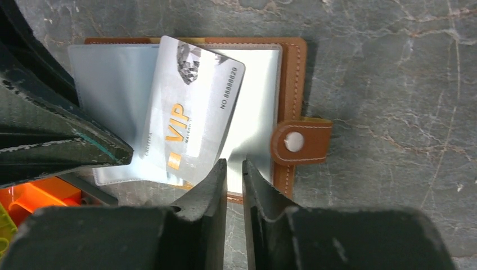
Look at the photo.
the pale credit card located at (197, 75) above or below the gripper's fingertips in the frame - above
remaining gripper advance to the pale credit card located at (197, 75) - 34 millimetres
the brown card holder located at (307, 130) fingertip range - 55 millimetres
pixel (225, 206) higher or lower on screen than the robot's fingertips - lower
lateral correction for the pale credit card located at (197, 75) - 21 millimetres to the left
